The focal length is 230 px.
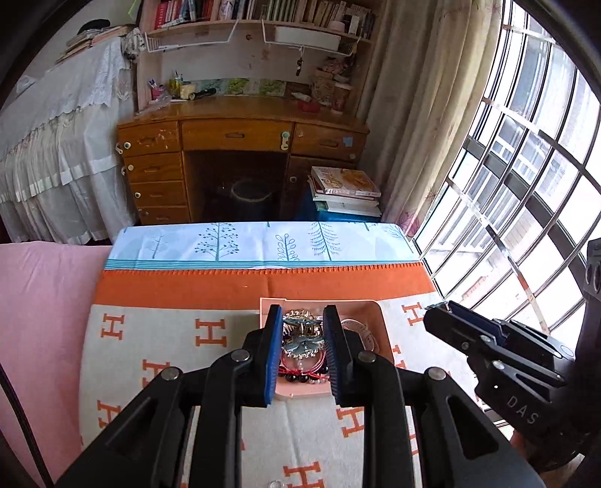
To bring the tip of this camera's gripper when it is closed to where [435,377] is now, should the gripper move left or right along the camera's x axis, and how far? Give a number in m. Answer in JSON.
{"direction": "right", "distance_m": 0.046}

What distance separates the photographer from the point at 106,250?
398 millimetres

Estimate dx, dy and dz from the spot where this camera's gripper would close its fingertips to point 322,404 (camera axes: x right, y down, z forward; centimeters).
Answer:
(3.2, 16.4, 12.9)

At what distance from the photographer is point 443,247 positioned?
1296mm

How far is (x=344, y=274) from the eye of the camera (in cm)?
41.3

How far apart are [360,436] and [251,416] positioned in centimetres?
14.7

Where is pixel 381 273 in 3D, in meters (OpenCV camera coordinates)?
(0.159, 0.036, 0.428)

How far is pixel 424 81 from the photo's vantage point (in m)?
0.512

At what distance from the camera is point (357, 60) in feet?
2.977

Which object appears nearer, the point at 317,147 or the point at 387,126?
the point at 387,126

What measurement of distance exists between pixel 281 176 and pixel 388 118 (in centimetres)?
70.4

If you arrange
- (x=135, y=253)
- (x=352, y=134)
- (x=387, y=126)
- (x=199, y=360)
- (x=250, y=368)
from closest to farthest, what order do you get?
(x=250, y=368)
(x=199, y=360)
(x=135, y=253)
(x=387, y=126)
(x=352, y=134)

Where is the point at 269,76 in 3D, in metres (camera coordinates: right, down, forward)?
(-0.173, -1.064, 1.068)

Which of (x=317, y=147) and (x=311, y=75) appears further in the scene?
(x=311, y=75)

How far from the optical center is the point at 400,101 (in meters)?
0.677

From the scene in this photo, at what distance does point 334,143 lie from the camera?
3.097 ft

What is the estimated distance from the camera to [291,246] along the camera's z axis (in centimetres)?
44.1

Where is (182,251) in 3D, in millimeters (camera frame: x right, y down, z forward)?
(-216, -6, 390)

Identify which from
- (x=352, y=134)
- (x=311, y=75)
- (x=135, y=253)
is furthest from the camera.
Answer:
(x=311, y=75)

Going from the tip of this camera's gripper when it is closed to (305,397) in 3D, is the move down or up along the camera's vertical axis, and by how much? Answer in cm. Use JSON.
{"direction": "down", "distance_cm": 15.2}

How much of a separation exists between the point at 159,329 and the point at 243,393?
0.301m

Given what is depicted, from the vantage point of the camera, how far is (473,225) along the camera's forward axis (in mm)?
655

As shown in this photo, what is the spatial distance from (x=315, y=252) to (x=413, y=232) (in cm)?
48.4

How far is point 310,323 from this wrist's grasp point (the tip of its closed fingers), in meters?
0.193

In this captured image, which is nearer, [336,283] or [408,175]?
[336,283]

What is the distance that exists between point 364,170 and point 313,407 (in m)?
1.022

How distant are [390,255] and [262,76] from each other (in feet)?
4.223
